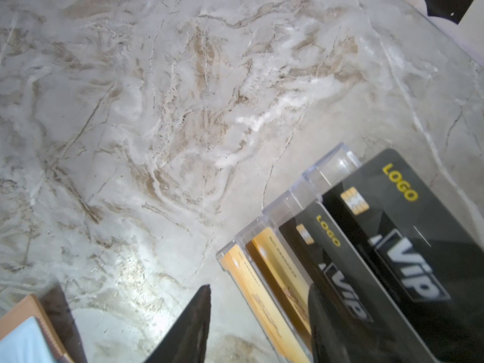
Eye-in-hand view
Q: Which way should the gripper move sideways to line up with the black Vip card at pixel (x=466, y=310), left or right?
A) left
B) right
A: B) right
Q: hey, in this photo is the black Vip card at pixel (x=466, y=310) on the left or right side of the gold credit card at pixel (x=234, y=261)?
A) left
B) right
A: B) right
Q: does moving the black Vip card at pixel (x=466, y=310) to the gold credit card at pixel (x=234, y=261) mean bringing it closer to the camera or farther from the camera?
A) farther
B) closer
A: A) farther
